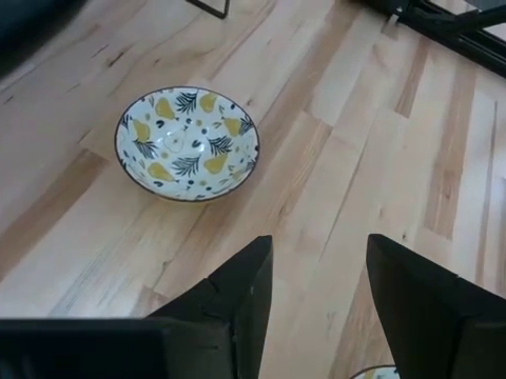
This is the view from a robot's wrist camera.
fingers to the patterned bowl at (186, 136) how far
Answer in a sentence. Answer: The fingertips are 27.2 centimeters from the patterned bowl at (186, 136).
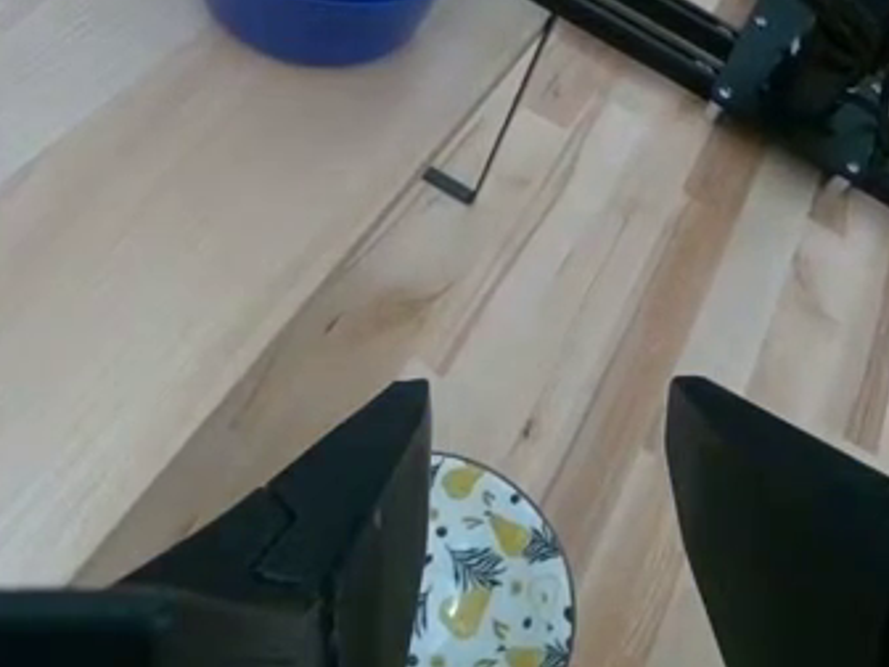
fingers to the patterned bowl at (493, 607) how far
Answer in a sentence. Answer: The fingertips are 30.4 centimeters from the patterned bowl at (493, 607).
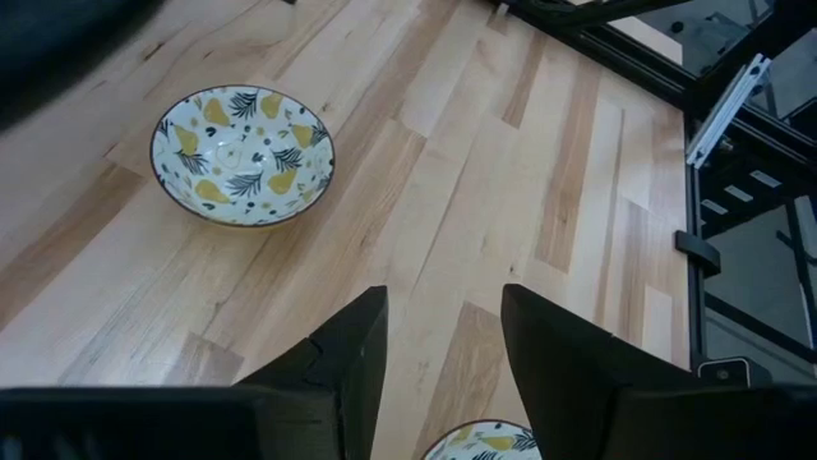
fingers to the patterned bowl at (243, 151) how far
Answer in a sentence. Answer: The fingertips are 28.1 centimeters from the patterned bowl at (243, 151).
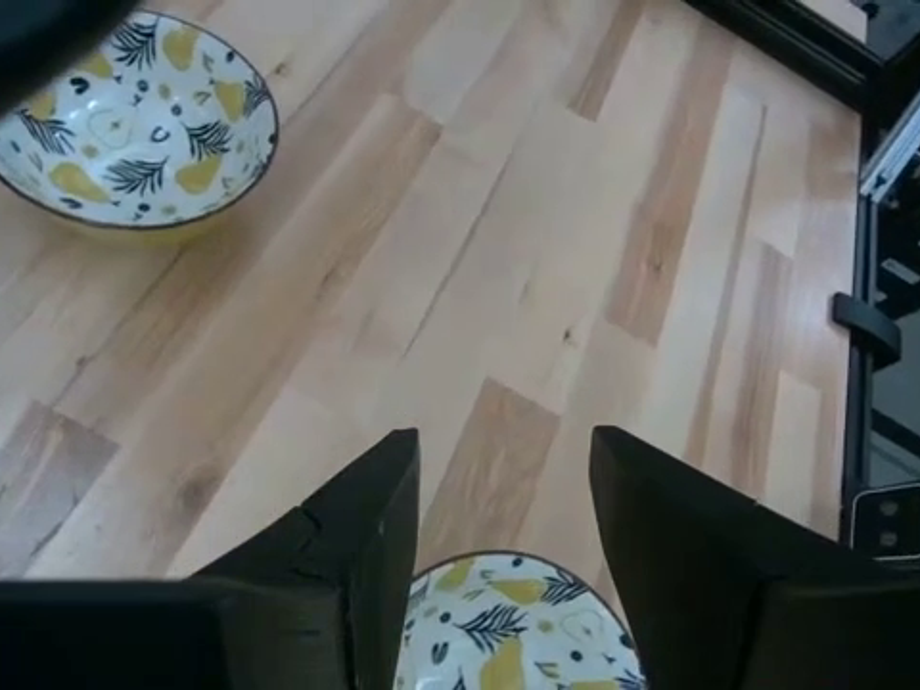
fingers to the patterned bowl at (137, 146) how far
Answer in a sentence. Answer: The fingertips are 28.7 centimeters from the patterned bowl at (137, 146).
